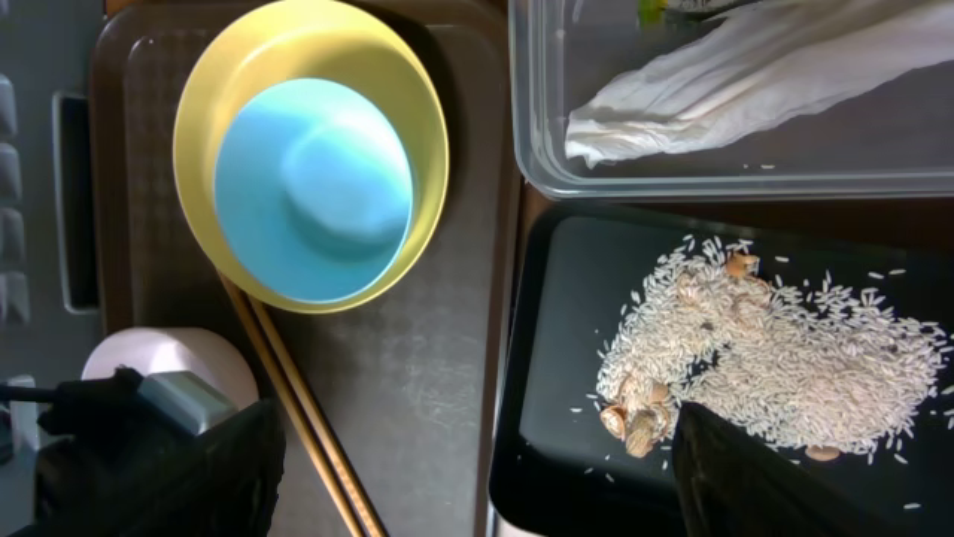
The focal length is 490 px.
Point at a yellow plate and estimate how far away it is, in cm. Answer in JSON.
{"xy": [300, 38], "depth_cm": 29.0}
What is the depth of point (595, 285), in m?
0.280
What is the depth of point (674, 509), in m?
0.289
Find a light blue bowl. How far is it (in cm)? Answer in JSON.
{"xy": [313, 170], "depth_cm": 30.7}
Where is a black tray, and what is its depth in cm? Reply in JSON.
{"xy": [598, 245], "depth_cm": 27.7}
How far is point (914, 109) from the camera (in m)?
0.230
